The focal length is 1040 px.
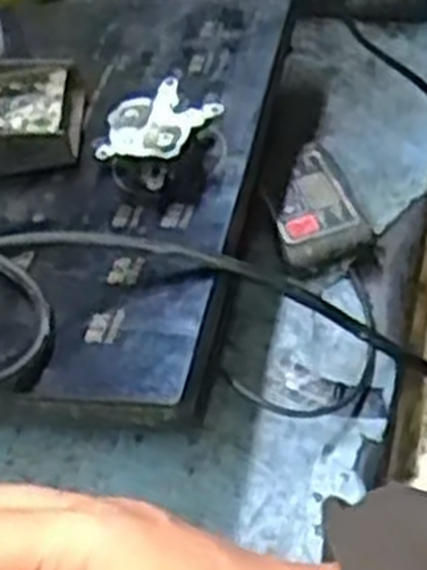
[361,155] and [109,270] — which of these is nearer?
[109,270]

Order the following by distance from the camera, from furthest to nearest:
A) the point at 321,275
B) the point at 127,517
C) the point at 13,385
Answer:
the point at 321,275 → the point at 13,385 → the point at 127,517

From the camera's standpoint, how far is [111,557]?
337 mm

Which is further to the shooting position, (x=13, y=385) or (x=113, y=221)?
(x=113, y=221)

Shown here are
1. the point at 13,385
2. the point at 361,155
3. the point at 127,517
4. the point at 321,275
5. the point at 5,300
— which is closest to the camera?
the point at 127,517

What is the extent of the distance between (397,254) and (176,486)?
0.164m

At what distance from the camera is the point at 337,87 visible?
2.064 ft

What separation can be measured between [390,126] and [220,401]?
20.8 centimetres

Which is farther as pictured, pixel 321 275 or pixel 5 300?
pixel 321 275

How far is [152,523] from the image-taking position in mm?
349

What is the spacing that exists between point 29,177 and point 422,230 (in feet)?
0.675

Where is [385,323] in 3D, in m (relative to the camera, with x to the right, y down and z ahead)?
(0.083, 0.018, 0.499)

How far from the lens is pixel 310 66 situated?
655 mm

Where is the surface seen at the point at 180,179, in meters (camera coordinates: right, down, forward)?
(-0.016, -0.051, 0.500)

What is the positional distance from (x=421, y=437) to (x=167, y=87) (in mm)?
208

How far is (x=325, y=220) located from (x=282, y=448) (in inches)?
4.84

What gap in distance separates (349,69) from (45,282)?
26.1cm

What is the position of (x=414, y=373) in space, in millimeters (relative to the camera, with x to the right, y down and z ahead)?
(97, 42, 500)

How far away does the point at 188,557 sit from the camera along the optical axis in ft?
1.110

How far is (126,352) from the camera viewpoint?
437mm

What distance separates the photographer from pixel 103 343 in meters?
0.443

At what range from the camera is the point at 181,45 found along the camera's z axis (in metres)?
0.593

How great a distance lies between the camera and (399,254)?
1.733 feet
